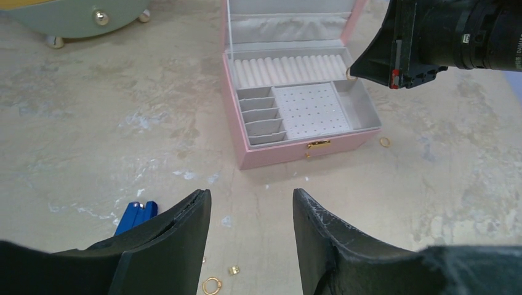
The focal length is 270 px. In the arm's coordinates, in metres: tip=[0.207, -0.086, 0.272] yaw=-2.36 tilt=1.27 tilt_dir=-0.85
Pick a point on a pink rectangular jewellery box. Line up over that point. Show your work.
Pink rectangular jewellery box: at (301, 113)
Going straight down, the gripper lands at: (221, 242)
Gap right in the picture ≈ 0.105 m
Gap up in the picture ≈ 0.184 m
Picture right, in the arm's axes = (cos(yaw), sin(yaw)) = (cos(-2.36), sin(-2.36)) = (-0.710, -0.704)
Picture up, in the arm's axes = (-sin(yaw), cos(yaw)) = (0.704, -0.710)
Move = gap right × picture right + gap up × picture up = 0.105 × (-0.710, -0.704) + 0.184 × (0.704, -0.710) = (0.055, -0.205) m
Target = tip + move = (0.207, -0.086) + (0.055, -0.205) = (0.262, -0.291) m
Length of the move = √(0.055² + (-0.205)²) = 0.212 m
Lined up already (within 0.02 m)? 0.212 ≥ 0.02, so no
